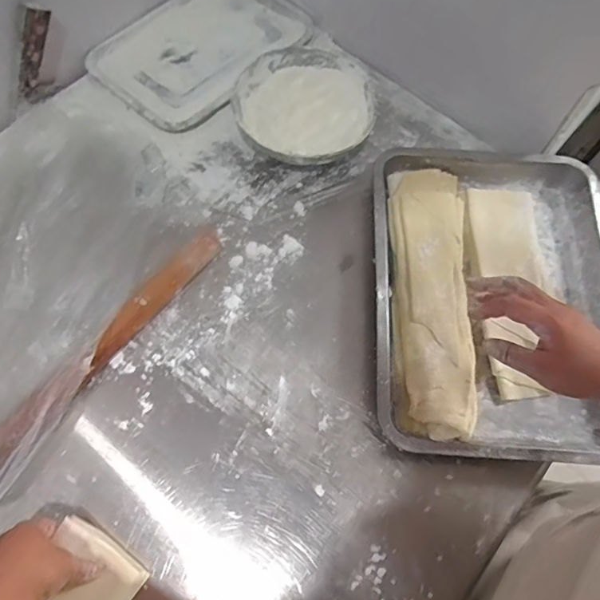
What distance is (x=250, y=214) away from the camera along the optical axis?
2.157 feet

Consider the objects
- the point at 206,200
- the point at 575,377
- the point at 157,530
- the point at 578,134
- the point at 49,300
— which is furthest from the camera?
the point at 578,134

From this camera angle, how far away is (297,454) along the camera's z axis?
53.4 cm

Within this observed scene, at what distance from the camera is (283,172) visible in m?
0.688

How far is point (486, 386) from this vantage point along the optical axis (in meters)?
0.575

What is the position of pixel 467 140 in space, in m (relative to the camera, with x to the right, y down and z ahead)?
(0.243, -0.232, 0.722)

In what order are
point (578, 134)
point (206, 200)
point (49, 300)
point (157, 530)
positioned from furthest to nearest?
1. point (578, 134)
2. point (206, 200)
3. point (49, 300)
4. point (157, 530)

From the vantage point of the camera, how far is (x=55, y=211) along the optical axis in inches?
22.64

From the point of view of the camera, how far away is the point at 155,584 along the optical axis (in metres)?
0.479

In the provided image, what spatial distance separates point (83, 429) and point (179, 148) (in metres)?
0.391

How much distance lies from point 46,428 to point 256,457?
207mm

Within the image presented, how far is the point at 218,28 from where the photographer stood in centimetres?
80.6

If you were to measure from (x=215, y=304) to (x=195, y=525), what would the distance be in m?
0.244

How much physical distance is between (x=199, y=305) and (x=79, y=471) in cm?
22.0

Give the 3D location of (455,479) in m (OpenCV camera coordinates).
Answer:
(0.168, 0.193, 0.535)

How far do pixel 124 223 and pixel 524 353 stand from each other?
0.476 meters

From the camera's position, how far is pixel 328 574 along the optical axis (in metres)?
0.491

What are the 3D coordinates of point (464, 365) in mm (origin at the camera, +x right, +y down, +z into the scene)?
(186, 73, 559)

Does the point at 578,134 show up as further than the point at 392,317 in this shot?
Yes

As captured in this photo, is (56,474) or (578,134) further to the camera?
(578,134)

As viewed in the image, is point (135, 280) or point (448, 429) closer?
point (448, 429)

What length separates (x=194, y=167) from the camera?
0.687m

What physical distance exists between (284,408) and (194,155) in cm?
37.6
